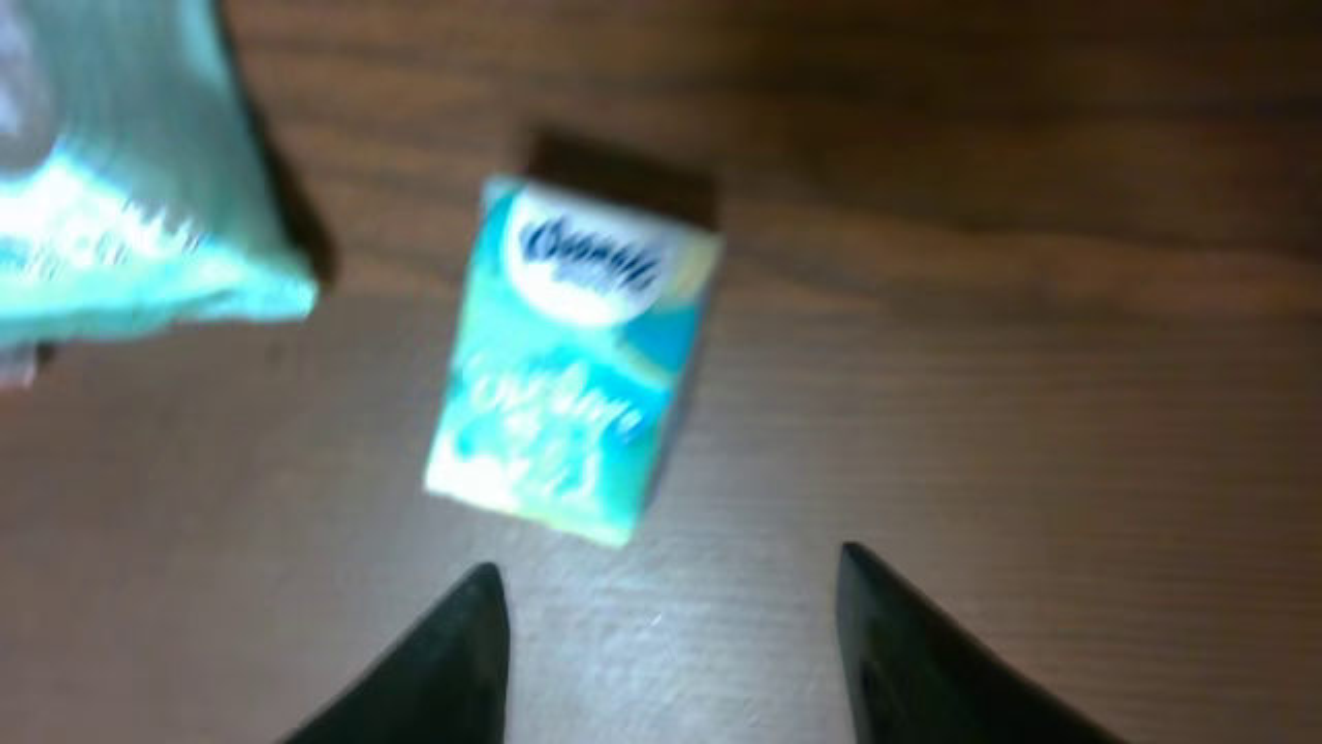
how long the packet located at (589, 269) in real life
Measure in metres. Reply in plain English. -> The object referred to as the packet located at (589, 269) is roughly 0.073 metres long.
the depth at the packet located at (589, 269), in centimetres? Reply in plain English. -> Looking through the camera, the packet located at (589, 269) is about 14.1 centimetres away.
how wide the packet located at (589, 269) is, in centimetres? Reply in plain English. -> In reality, the packet located at (589, 269) is 5.1 centimetres wide.
